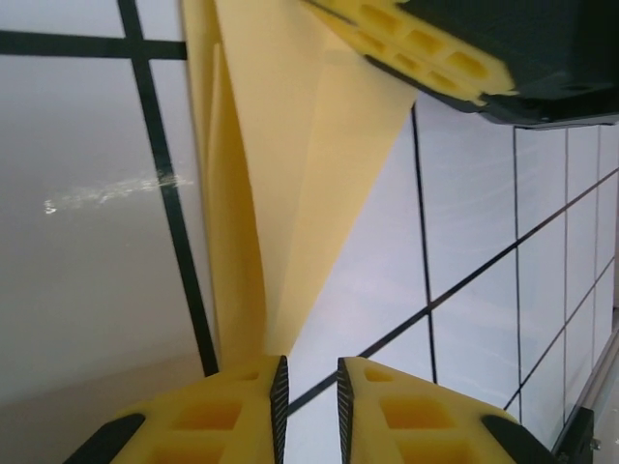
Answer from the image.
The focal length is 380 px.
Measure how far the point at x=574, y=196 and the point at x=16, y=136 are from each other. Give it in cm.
Approx. 35.4 centimeters

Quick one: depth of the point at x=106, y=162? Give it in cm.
Approx. 7.6 centimeters

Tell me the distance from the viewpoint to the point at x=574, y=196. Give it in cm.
Approx. 30.2 centimeters

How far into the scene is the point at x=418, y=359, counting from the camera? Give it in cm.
Approx. 16.1 centimeters

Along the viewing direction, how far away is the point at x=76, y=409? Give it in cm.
Approx. 7.6 centimeters

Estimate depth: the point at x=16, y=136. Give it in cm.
Approx. 6.6 centimeters

